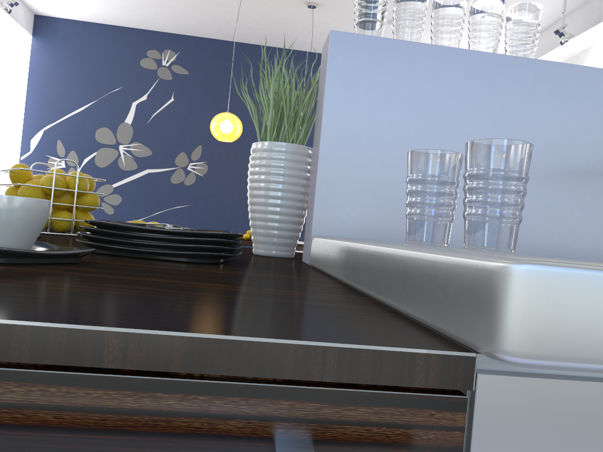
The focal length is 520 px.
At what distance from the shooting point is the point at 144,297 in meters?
0.37

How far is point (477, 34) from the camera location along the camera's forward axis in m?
1.06

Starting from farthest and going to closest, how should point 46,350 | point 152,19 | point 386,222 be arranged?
point 152,19 > point 386,222 > point 46,350

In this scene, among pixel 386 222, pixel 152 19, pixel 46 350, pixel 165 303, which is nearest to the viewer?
pixel 46 350

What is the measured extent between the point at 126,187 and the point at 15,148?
1684 mm

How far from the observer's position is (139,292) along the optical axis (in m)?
0.40

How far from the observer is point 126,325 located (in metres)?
0.27

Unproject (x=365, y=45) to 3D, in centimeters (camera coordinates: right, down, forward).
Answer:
(12, -34, 100)

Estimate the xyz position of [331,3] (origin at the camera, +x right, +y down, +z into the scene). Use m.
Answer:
(0.34, -2.48, 5.83)

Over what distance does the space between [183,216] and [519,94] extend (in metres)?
6.52

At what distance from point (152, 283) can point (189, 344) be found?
0.68 ft

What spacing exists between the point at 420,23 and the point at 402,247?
2.45 feet

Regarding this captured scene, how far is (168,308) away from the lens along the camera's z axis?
1.09ft

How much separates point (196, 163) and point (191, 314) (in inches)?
280

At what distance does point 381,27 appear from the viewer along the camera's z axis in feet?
3.38

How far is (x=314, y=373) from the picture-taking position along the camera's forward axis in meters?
0.27

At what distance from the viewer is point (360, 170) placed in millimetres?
995

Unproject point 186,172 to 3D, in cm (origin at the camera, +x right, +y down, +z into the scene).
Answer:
(-159, -74, 722)

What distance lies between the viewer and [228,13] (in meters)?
6.36

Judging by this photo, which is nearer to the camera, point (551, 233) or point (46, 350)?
point (46, 350)

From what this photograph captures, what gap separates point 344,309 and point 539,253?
766 millimetres

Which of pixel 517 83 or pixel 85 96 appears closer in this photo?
pixel 517 83

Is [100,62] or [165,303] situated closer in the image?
[165,303]
